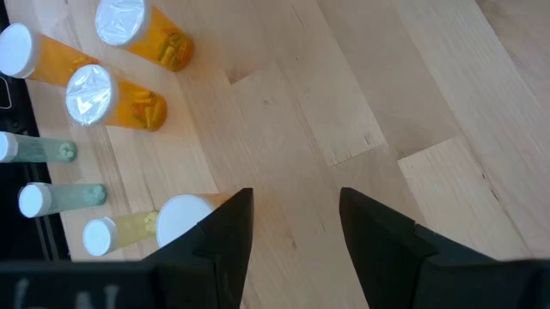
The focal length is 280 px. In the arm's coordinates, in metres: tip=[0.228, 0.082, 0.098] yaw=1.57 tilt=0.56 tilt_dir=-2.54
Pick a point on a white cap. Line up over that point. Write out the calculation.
White cap: pixel (20, 39)
Where the gripper would land: (336, 192)
Gap right in the image ≈ -0.244 m
Gap up in the image ≈ 0.124 m
Image right, in the arm's axes = (cos(yaw), sin(yaw)) = (cos(1.57), sin(1.57)) = (0.001, 1.000)
Image up, in the arm's axes = (-sin(yaw), cos(yaw)) = (-1.000, 0.001)
Move = gap right * image right + gap up * image up = -0.244 * (0.001, 1.000) + 0.124 * (-1.000, 0.001) = (-0.124, -0.244) m
Target = tip + move = (0.228, 0.082) + (-0.124, -0.244) = (0.104, -0.162) m
Length of the move = sqrt((-0.124)^2 + (-0.244)^2) = 0.274 m
Lined up already (within 0.02 m)? 0.274 >= 0.02, so no
